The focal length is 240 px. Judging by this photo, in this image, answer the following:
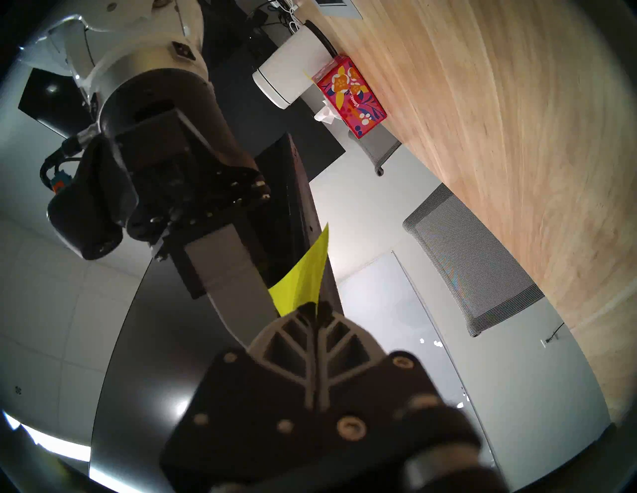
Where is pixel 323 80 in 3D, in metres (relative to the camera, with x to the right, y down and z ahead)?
(0.020, -0.474, 0.658)

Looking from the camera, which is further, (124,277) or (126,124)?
(124,277)

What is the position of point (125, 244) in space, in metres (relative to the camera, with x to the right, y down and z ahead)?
(-1.495, -0.006, 1.723)

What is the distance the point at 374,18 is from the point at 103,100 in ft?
1.235

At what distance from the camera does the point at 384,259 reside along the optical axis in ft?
9.075

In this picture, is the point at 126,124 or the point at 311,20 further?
the point at 311,20

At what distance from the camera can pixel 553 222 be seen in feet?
0.781

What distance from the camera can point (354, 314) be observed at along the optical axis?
2738 mm

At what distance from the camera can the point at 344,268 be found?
2.806 m

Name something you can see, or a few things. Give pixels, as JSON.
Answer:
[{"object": "yellow sheet", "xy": [303, 278]}]

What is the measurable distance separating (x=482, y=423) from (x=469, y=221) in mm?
2042

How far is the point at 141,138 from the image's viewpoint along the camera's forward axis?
0.062m

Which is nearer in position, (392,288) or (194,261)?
(194,261)

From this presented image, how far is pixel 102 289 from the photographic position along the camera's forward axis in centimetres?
171.0

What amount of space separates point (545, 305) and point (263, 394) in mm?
2563

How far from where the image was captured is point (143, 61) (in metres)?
0.103

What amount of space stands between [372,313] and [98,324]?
2514 mm

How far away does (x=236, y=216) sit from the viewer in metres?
0.114
